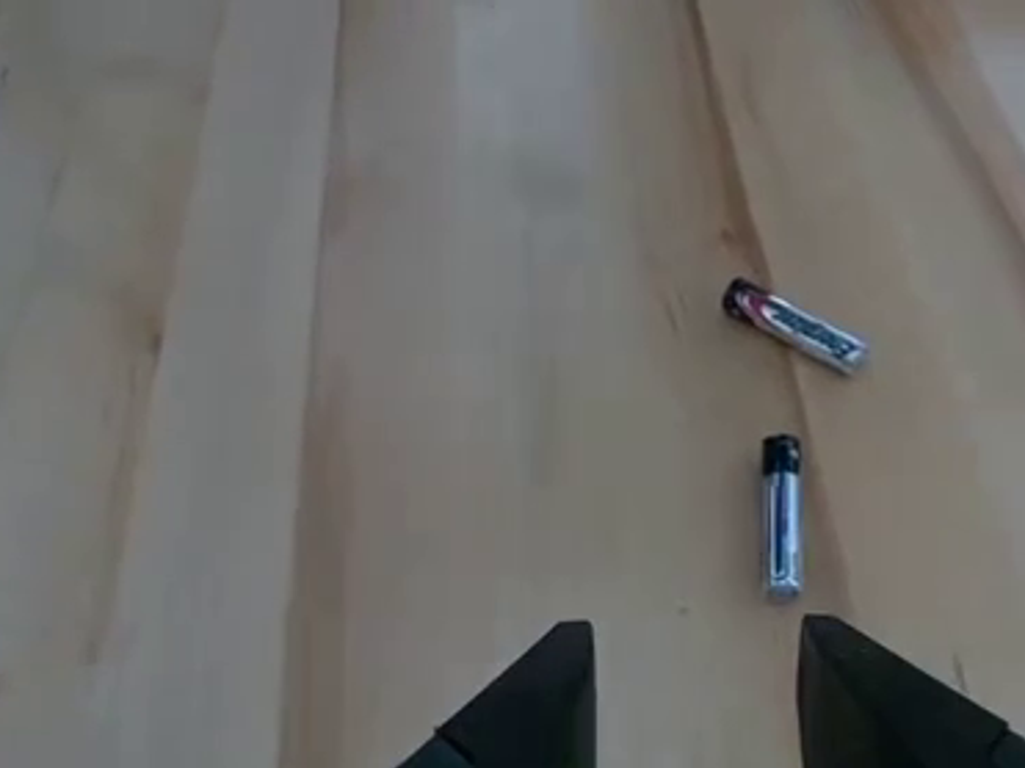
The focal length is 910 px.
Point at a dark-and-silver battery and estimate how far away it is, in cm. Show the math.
Location: (758, 308)
Opposite edges: (725, 291), (863, 360)
Span in the image = sqrt((863 - 725)**2 + (360 - 291)**2) = 154 px
Real span ~ 4.4 cm
Distance from the camera = focal length * real span / span in the image = 910 * 4.4 / 154 = 26.0 cm
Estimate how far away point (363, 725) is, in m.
0.21
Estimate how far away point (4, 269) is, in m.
0.29
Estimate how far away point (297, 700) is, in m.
0.21
